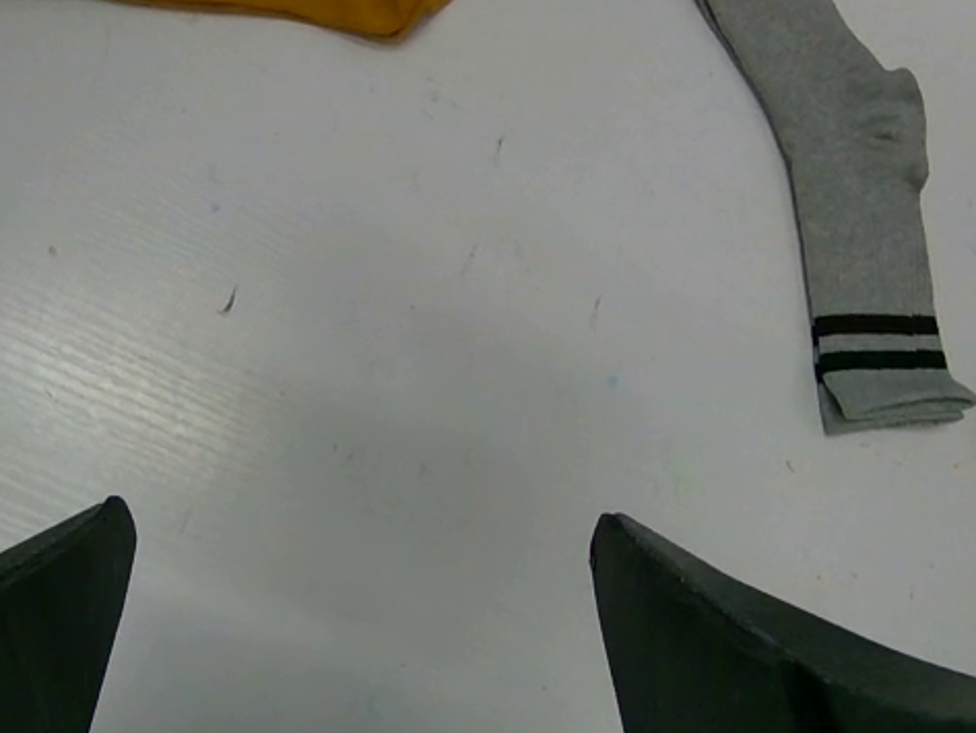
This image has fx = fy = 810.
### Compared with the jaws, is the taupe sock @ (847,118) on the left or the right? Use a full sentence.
To line up with the taupe sock @ (847,118), the gripper must shift right.

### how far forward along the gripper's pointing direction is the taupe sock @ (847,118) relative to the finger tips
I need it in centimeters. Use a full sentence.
The remaining forward travel before the fingers are even with the taupe sock @ (847,118) is 31.2cm.

